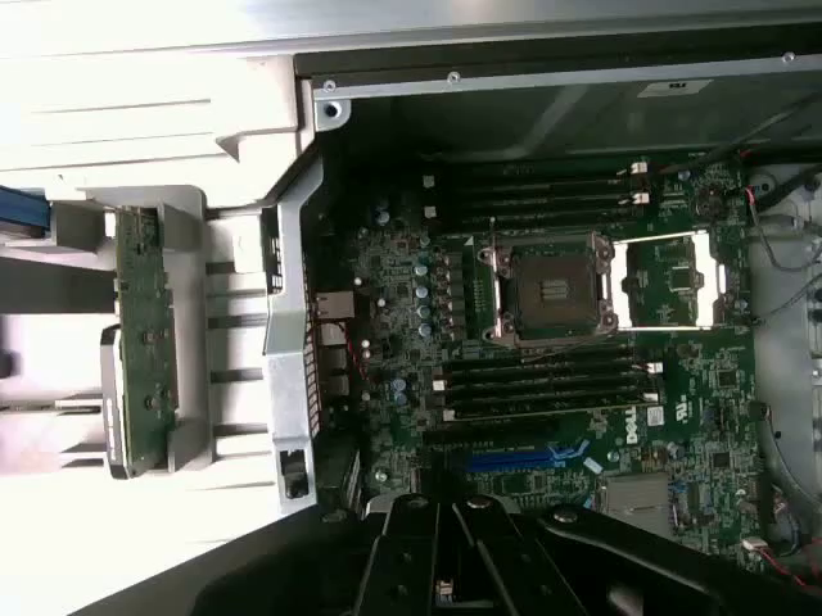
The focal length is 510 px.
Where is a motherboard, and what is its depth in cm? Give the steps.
Location: (534, 339)
Edge pixels: (523, 162), (541, 508)
Size in the image = sqrt((541 - 523)**2 + (508 - 162)**2) = 346 px
Real size ~ 24.4 cm
Depth = focal length * real size / size in the image = 510 * 24.4 / 346 = 36.0 cm
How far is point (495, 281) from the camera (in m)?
0.35
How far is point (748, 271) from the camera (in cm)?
35.8
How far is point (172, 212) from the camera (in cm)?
33.6
